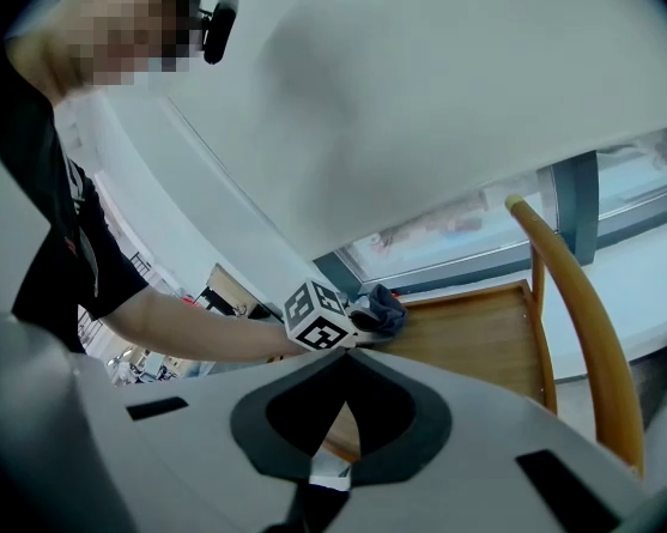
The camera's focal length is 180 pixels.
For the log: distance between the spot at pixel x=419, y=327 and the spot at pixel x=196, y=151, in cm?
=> ~92.8 cm
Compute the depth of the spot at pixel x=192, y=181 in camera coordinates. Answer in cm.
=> 53.2 cm or so.
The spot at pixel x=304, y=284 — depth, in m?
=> 0.253 m from the camera.
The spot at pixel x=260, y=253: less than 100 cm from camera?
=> Yes.
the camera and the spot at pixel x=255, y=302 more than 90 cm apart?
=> No.
